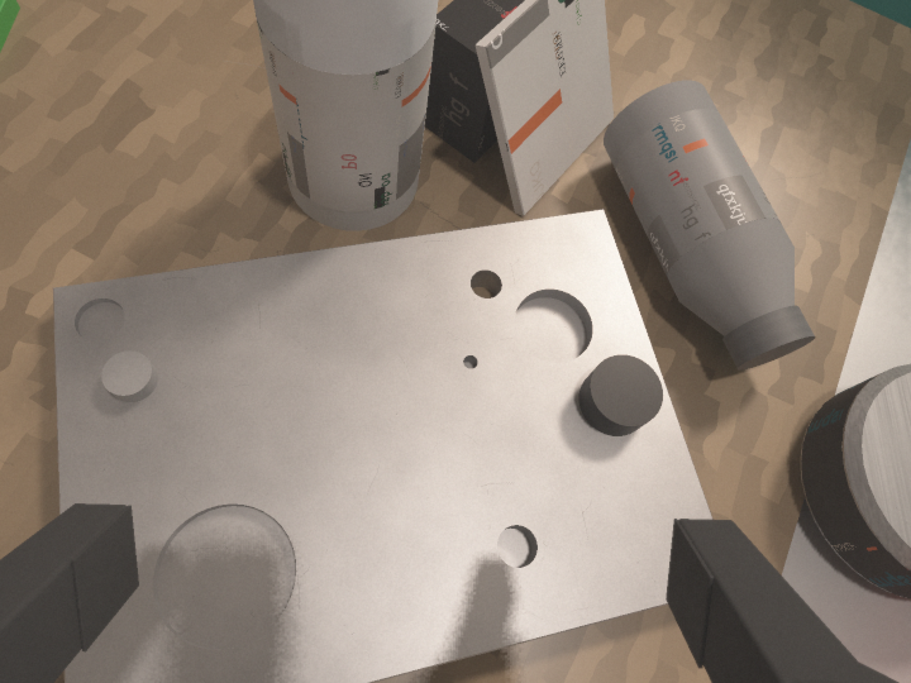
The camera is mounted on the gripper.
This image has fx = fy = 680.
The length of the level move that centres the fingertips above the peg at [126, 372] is 11.3 cm.
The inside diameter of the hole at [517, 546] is 1.4 cm.
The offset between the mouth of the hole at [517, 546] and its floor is 1.0 cm.
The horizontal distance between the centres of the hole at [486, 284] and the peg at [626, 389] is 6.7 cm.
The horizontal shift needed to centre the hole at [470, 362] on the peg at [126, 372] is 12.0 cm.
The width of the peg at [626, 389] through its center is 2.7 cm.
